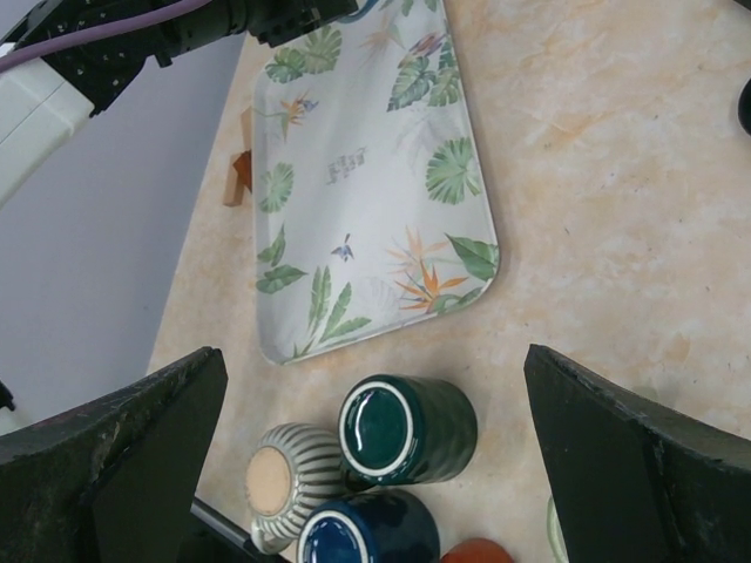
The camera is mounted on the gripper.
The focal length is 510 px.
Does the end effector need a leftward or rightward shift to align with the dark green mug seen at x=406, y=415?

right

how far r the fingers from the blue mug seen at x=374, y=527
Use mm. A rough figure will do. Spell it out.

two hundred seventy-eight millimetres

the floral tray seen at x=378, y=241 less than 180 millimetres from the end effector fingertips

no

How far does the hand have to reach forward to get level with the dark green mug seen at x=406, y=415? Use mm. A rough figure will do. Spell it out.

eighty-six millimetres

